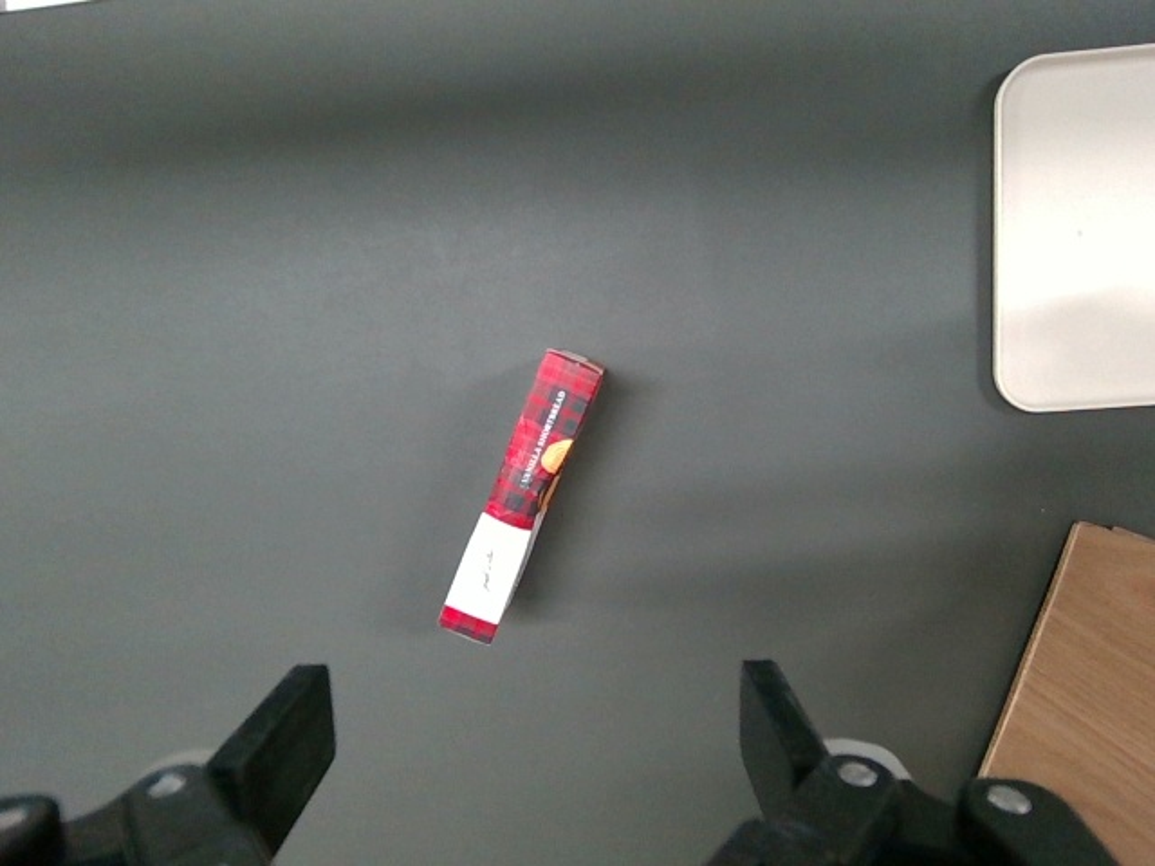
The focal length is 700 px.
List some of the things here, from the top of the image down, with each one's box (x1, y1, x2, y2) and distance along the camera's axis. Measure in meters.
- white plastic tray: [994, 45, 1155, 411], 0.507 m
- red shortbread box: [440, 350, 605, 644], 0.470 m

